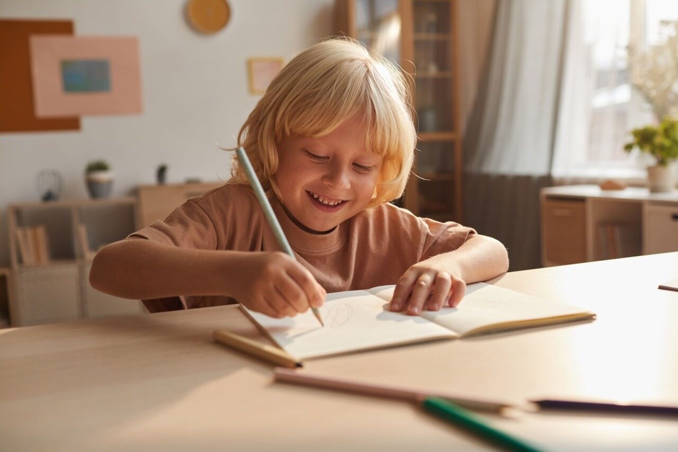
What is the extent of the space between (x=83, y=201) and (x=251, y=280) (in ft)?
11.1

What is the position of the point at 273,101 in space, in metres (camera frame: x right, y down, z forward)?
(-0.12, -0.23, 1.21)

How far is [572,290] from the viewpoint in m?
0.90

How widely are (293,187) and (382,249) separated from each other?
0.78 feet

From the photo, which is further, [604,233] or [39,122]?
[39,122]

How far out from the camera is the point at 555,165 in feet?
12.2

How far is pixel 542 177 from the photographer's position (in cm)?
380

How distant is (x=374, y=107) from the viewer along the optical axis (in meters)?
1.16

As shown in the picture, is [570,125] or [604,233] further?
[570,125]

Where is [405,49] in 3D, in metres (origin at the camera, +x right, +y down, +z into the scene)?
(0.43, -1.15, 4.27)

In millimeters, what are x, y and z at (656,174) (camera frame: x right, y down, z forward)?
(1397, -229, 2885)

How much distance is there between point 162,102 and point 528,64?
2253 millimetres

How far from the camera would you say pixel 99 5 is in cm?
398

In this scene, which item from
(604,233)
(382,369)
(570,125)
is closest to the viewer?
(382,369)

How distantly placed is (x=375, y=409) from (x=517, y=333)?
0.84 feet

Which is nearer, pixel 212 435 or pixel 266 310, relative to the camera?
pixel 212 435

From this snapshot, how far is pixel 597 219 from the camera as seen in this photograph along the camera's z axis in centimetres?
303

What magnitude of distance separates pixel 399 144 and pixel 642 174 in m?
2.52

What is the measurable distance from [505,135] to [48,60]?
2.81m

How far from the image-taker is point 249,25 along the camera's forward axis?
4277 millimetres

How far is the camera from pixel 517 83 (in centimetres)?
395

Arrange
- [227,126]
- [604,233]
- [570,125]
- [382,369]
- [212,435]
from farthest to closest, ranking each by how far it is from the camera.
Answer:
1. [227,126]
2. [570,125]
3. [604,233]
4. [382,369]
5. [212,435]

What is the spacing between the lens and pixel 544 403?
474mm
